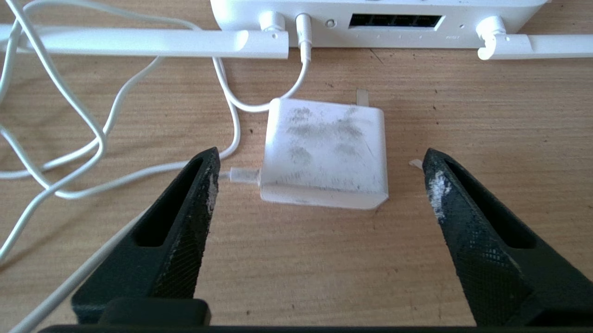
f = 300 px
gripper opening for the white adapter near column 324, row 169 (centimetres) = 5.4
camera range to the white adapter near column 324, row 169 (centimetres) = 13.2
